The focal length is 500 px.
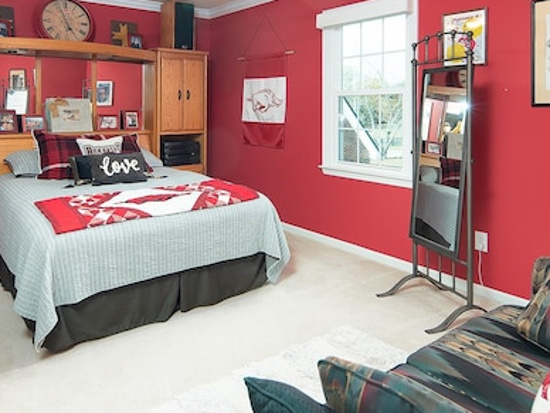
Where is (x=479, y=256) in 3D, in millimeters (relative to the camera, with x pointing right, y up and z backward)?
(1443, -346, -3689)

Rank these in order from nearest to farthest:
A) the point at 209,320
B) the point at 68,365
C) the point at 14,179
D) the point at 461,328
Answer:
the point at 461,328, the point at 68,365, the point at 209,320, the point at 14,179

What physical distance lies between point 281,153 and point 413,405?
448 centimetres

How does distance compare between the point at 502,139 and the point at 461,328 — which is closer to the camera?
the point at 461,328

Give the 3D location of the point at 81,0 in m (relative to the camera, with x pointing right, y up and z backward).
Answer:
(-2.07, 2.20, -5.15)

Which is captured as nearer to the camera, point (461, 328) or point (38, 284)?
point (461, 328)

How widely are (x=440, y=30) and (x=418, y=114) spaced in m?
0.66

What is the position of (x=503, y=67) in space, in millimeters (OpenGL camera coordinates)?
(1518, 930, -3420)

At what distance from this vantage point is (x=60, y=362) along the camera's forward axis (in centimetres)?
259

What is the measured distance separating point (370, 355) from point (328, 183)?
2317 millimetres

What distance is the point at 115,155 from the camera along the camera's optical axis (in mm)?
4132

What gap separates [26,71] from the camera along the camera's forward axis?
15.8 ft

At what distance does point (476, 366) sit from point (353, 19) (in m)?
3.33

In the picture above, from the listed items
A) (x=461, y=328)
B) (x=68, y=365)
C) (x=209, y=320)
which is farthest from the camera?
(x=209, y=320)

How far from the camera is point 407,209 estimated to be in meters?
4.16

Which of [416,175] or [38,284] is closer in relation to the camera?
[38,284]

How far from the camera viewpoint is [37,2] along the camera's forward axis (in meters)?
4.87

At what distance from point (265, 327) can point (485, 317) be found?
1299 mm

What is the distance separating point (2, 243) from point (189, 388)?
1.90 meters

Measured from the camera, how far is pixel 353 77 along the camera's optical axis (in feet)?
15.0

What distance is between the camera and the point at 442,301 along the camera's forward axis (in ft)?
11.8

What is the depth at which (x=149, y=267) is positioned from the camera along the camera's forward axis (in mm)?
2994

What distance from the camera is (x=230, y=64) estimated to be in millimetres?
5882
